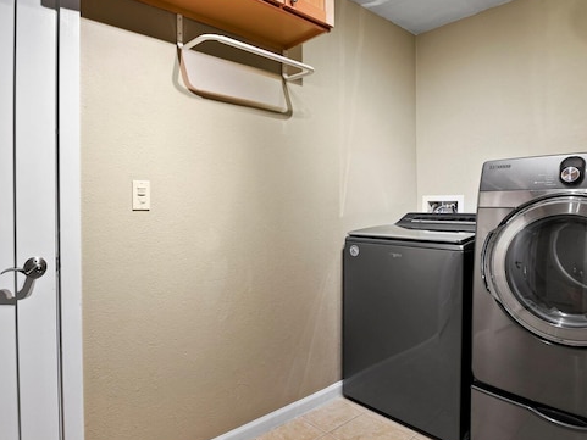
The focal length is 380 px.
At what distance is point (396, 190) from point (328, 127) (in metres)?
0.77

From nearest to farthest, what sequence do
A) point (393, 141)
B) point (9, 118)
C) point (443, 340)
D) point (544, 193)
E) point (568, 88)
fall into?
point (9, 118) < point (544, 193) < point (443, 340) < point (568, 88) < point (393, 141)

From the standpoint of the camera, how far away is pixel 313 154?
2145 mm

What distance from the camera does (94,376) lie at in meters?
1.41

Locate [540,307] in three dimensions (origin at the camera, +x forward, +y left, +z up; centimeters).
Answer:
(164, -101, -36)

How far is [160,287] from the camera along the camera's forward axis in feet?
5.14

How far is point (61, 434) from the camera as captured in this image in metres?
1.34

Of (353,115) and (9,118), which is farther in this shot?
(353,115)

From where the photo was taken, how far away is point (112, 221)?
143 centimetres

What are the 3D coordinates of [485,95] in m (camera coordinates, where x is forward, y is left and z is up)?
(2.53, -1.25, 0.82)

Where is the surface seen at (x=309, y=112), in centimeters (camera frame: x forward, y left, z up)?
(212, -9, 60)

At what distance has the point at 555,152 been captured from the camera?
7.42 feet

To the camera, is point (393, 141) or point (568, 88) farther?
point (393, 141)

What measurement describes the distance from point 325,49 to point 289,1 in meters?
0.66

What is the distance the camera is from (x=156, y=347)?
5.14ft

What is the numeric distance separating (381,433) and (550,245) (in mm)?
1211

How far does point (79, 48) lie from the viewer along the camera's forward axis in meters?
1.32

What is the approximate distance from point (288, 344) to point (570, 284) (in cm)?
130

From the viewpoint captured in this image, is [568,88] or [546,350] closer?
[546,350]

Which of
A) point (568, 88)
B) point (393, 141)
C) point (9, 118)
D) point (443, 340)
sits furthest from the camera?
point (393, 141)

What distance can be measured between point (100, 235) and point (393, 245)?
1418 mm

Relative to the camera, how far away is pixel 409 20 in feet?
8.60

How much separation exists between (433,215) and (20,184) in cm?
221
